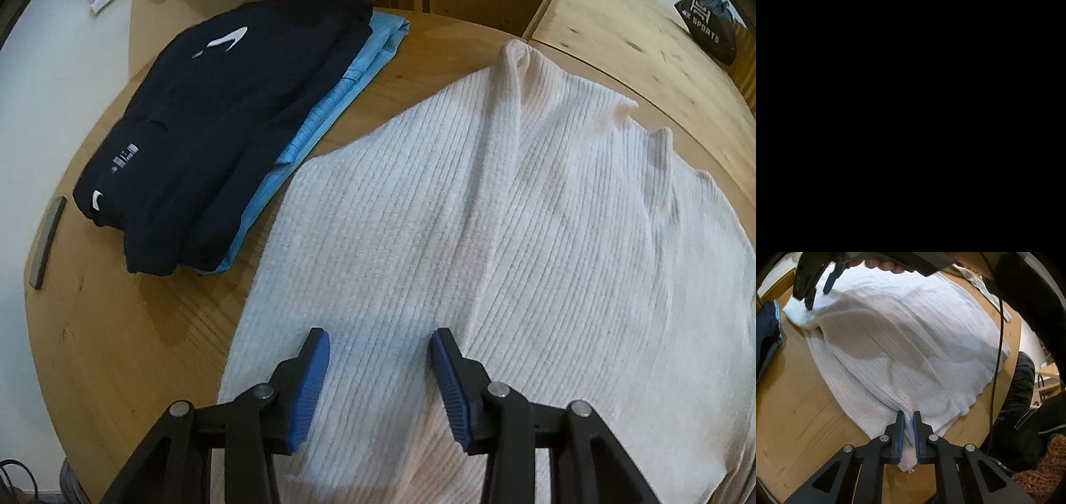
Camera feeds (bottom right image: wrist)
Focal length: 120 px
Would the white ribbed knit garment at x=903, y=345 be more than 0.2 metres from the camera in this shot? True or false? false
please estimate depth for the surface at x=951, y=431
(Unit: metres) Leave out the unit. 0.16
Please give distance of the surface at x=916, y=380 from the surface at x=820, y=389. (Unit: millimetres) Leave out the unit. 133
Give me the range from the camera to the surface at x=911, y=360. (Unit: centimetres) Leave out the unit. 16
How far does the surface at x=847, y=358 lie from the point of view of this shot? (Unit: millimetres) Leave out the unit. 145
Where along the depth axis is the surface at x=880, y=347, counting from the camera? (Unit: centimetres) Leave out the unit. 15
